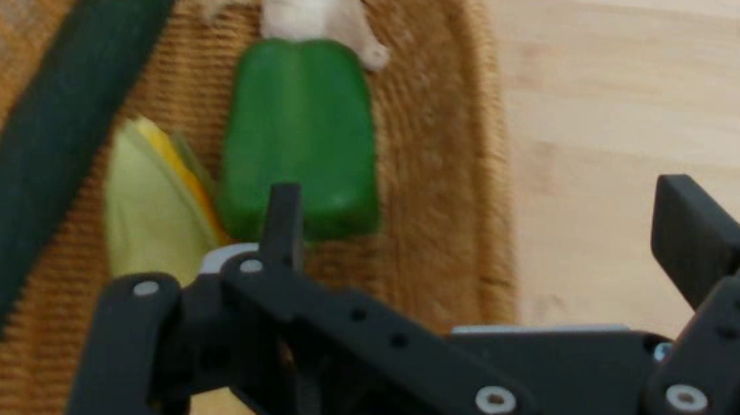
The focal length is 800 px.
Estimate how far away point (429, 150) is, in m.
0.34
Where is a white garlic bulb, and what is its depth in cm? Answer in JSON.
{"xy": [309, 8], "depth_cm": 32.2}
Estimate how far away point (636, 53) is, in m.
0.37
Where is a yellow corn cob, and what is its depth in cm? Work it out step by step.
Position in the image: (151, 203)
Edge pixels: (104, 200), (210, 200)
Size in the image = 210 − 104 = 106 px
Actual size ≈ 4.0 cm
Distance = focal length × actual size / size in the image = 800 × 4.0 / 106 = 30.2 cm
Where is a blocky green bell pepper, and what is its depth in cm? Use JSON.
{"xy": [300, 136], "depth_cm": 28.8}
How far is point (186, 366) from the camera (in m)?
0.13
